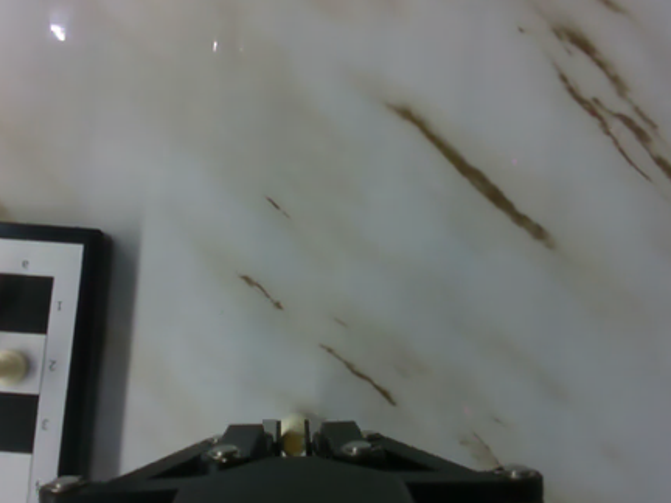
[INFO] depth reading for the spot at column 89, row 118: 29.0 centimetres
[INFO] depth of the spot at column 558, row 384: 29.2 centimetres
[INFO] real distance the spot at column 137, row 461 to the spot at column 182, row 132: 13.6 centimetres
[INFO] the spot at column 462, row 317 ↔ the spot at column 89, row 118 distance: 17.6 centimetres
